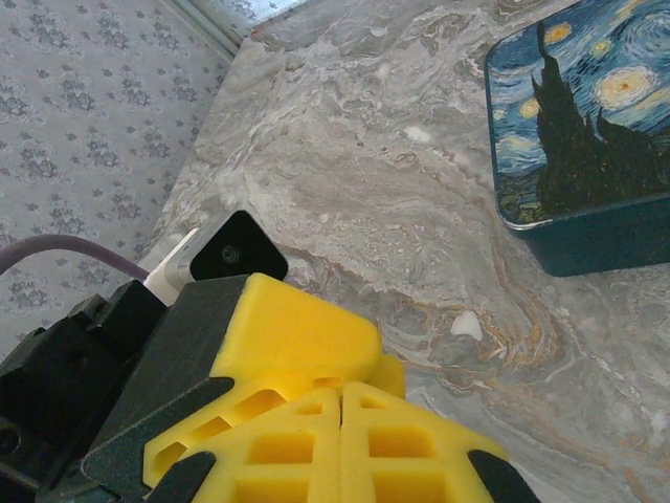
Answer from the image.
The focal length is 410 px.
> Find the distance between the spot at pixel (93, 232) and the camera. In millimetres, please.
About 631 millimetres.
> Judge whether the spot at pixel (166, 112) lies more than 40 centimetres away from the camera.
Yes.
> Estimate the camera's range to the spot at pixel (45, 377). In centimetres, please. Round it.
About 11 centimetres.
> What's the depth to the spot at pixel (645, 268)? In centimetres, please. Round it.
About 22 centimetres.
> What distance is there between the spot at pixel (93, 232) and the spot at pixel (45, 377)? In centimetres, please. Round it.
About 61 centimetres.
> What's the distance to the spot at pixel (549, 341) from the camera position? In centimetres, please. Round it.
About 23 centimetres.
